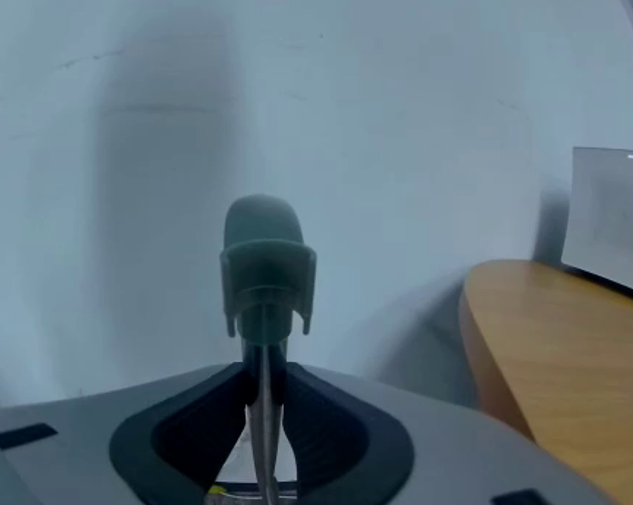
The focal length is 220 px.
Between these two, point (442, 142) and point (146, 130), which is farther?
point (442, 142)

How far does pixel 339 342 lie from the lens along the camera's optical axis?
1.230 feet

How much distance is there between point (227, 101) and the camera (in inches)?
9.63

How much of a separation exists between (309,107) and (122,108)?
26.4 centimetres

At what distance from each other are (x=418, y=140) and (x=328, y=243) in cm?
21.7

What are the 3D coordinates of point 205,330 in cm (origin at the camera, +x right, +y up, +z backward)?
(-17.2, -12.5, -30.6)

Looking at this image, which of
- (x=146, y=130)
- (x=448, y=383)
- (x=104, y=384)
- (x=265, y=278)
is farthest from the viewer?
(x=448, y=383)

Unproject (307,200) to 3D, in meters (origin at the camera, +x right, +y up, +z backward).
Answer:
(-0.011, 0.072, -0.302)

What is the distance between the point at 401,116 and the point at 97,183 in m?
0.46

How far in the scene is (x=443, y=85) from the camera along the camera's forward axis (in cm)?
31.7

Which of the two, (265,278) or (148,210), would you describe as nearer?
(265,278)

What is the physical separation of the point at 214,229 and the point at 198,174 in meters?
0.08

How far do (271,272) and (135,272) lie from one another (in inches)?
11.99

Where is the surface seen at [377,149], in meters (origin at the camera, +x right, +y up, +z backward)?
(0.093, 0.149, -0.312)

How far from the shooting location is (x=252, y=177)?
27.6cm

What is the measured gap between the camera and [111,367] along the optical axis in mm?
272

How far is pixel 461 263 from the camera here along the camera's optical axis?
0.40 meters

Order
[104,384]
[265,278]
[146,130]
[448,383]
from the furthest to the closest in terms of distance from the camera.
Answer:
[448,383]
[104,384]
[146,130]
[265,278]

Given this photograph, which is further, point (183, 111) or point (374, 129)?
point (374, 129)

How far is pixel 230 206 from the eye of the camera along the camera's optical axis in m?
0.27

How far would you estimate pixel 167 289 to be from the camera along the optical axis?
276 millimetres

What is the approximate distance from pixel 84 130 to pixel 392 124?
0.46 m

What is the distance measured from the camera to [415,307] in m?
0.40
